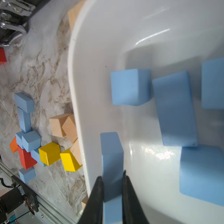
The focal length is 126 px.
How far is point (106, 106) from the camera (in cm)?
13.1
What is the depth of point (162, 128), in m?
0.117
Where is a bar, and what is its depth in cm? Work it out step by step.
Pixel: (110, 151)
Edges: (102, 178), (123, 177)
Span in pixels = √((123 − 102)² + (178 − 177)²) = 21 px
Physical span ≈ 1.4 cm
Distance from the camera = focal length × physical span ÷ span in pixels = 126 × 1.4 ÷ 21 = 8.4 cm
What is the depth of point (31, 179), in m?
0.379
